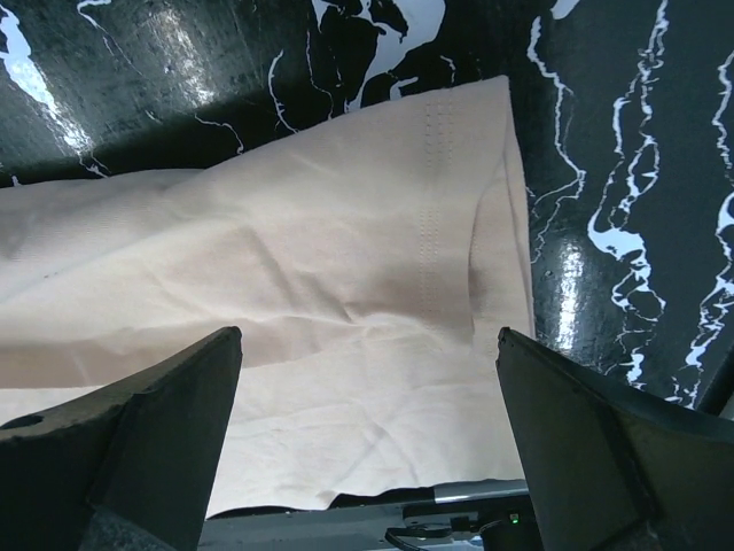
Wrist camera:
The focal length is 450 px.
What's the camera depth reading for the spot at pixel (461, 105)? approximately 13.7 cm
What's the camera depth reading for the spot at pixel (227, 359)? approximately 13.6 cm
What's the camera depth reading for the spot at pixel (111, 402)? approximately 8.6 cm
